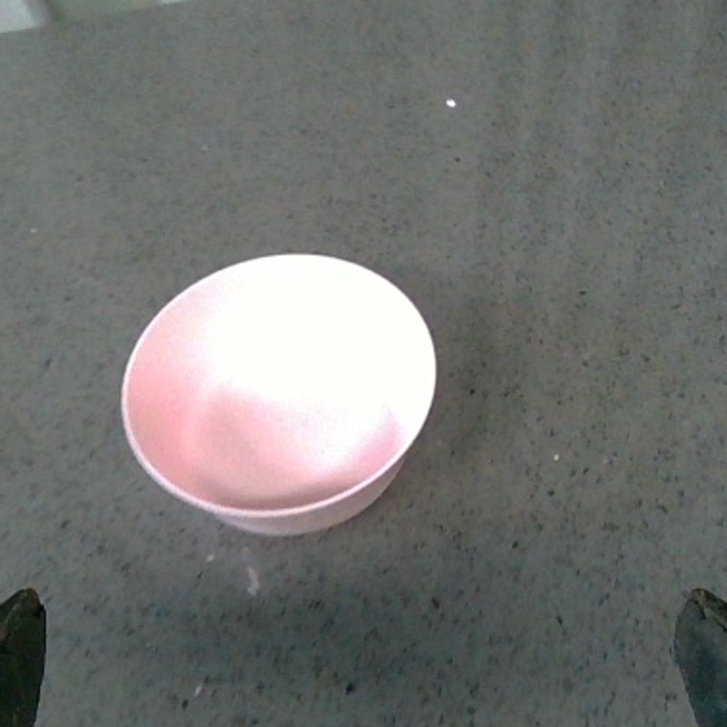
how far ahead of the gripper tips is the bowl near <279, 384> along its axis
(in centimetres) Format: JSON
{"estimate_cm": 23}
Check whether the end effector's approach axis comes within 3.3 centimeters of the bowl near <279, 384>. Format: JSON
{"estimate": false}
